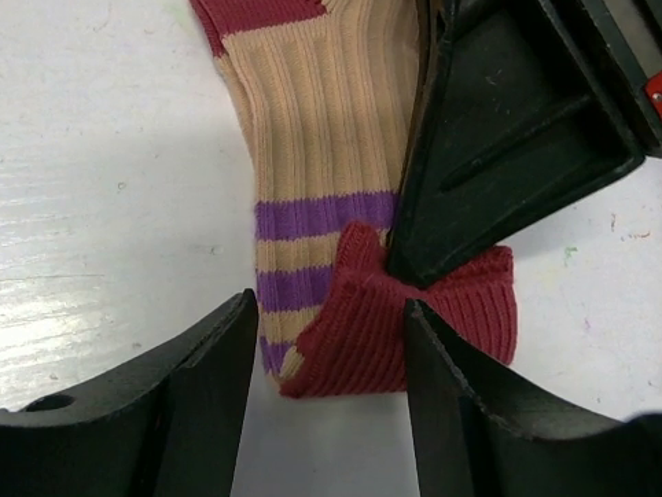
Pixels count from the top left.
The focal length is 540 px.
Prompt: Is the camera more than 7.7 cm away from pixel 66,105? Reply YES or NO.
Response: YES

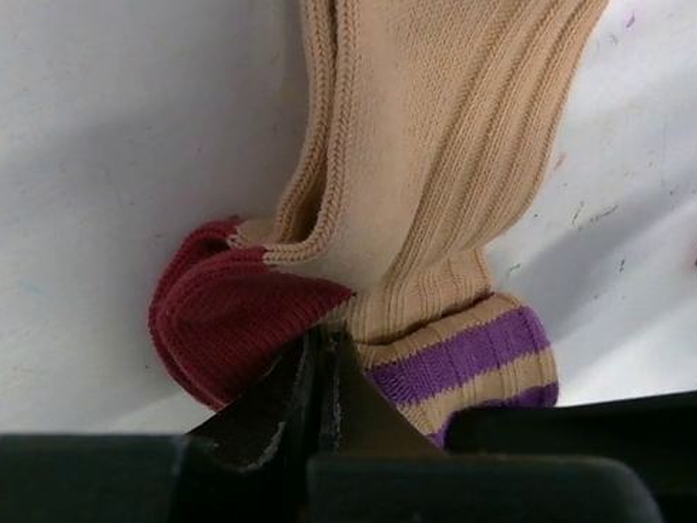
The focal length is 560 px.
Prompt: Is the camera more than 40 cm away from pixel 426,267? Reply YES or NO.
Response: NO

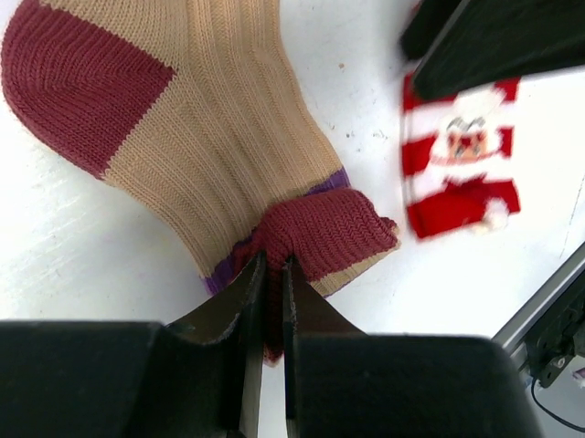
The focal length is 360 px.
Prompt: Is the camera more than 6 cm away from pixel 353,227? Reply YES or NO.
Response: YES

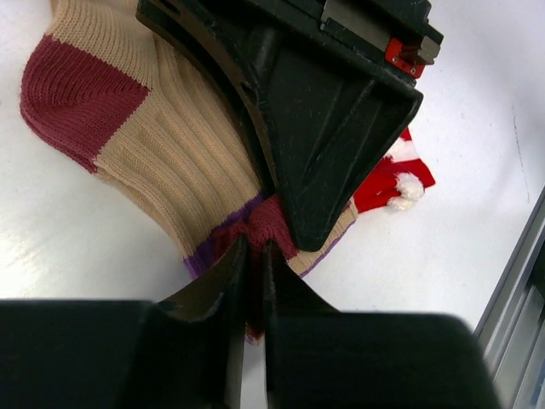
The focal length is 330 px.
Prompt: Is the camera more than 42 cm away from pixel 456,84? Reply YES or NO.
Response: NO

